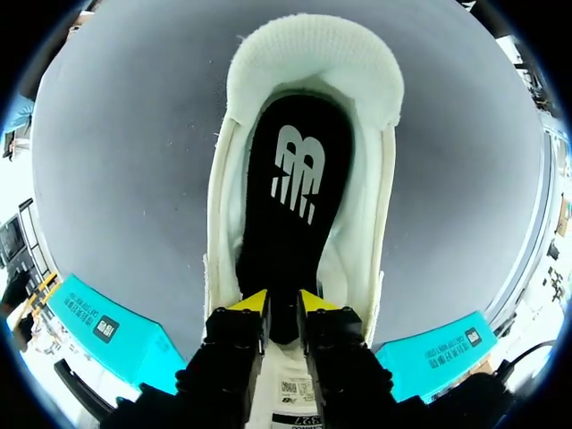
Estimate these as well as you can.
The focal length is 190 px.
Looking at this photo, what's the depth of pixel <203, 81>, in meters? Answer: 0.119 m
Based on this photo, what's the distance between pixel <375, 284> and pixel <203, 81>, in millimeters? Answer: 192 mm
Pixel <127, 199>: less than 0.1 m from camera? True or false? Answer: false
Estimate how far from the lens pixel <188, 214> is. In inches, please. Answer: 6.5 in
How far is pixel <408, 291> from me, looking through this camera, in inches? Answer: 8.0 in
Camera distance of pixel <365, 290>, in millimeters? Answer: 85 mm
